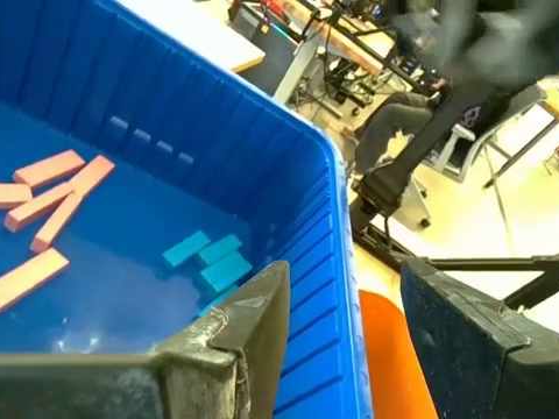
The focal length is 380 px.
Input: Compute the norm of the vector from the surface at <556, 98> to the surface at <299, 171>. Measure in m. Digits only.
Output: 3.844
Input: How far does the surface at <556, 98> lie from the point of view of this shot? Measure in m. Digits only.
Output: 3.189
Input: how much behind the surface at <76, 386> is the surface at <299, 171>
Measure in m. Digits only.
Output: 0.393
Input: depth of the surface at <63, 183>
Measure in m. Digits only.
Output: 0.369
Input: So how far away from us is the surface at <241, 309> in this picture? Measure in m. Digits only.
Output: 0.074
